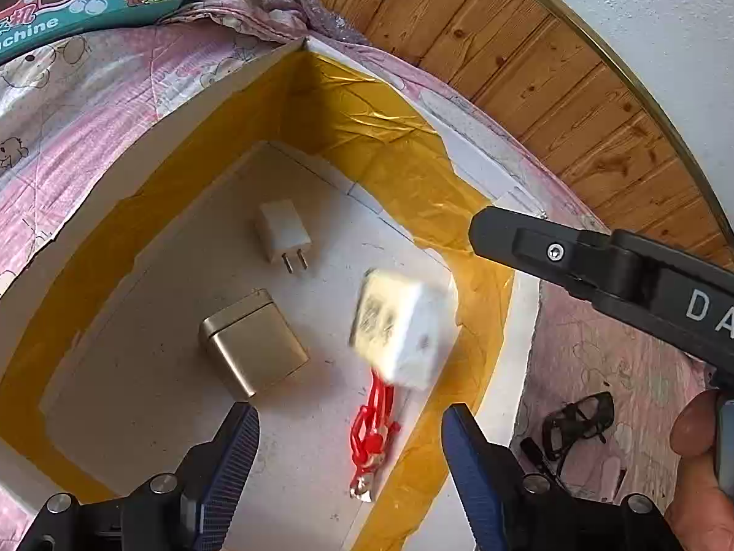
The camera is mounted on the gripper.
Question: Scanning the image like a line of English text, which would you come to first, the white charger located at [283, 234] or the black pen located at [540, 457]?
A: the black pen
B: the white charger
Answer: B

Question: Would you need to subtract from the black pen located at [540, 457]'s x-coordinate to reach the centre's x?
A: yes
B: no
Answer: A

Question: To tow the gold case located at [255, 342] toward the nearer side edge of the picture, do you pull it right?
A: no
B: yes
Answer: A

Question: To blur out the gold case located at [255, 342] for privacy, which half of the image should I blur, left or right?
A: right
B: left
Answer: B

